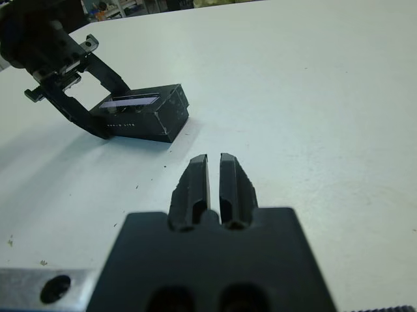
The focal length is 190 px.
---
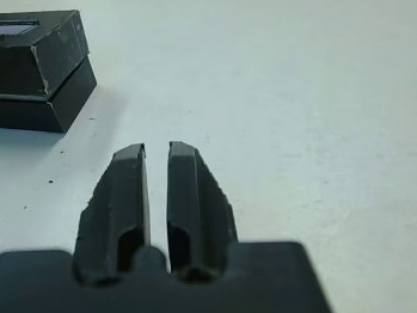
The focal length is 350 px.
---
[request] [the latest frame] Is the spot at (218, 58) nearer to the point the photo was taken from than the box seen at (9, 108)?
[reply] no
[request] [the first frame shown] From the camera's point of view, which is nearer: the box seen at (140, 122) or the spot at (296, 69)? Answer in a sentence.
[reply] The box seen at (140, 122) is closer to the camera.
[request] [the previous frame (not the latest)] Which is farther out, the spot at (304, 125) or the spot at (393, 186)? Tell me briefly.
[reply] the spot at (304, 125)
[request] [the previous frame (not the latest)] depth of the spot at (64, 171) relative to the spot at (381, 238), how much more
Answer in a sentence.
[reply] The spot at (64, 171) is 92 mm farther back.
